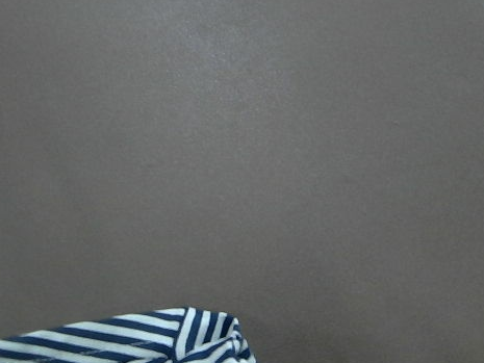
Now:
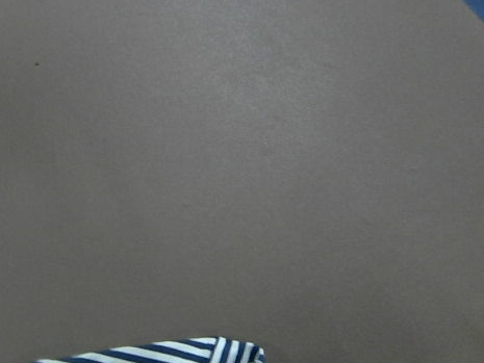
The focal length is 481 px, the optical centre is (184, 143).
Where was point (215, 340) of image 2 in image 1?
[184, 311]
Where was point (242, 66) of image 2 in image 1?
[211, 15]
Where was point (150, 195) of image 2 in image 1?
[109, 154]
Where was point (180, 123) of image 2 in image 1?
[143, 76]
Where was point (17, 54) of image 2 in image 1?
out of view
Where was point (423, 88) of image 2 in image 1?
[404, 40]
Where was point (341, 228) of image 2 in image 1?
[319, 186]
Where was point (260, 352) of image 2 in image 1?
[235, 322]
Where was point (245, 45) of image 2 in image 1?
out of view
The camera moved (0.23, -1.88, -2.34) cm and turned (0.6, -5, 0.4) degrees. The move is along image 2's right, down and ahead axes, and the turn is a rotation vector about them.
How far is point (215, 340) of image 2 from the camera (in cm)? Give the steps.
In image 1: (184, 311)
Lens distortion: small
Corrected for the turn = (184, 311) rotated by (-0.6, 5, -0.4) degrees = (227, 317)
Disparity in y = 317 - 340 = -23 px
Pixels from centre = 317 - 143 = 174 px
Depth = (focal length * move down - pixels from centre * move ahead) / disparity = (481 * (-1.88) - 174 * (-2.34)) / (-23) = (-904.28 - (-407.16)) / (-23) = -497.12 / (-23) = 21.6 cm
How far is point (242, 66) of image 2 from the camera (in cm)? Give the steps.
In image 1: (211, 15)
Lens distortion: small
Corrected for the turn = (211, 15) rotated by (-0.6, 5, -0.4) degrees = (252, 19)
Disparity in y = 19 - 66 = -47 px
Pixels from centre = 19 - 143 = -124 px
Depth = (focal length * move down - pixels from centre * move ahead) / disparity = (481 * (-1.88) - (-124) * (-2.34)) / (-47) = (-904.28 - 290.16) / (-47) = -1194.44 / (-47) = 25.4 cm
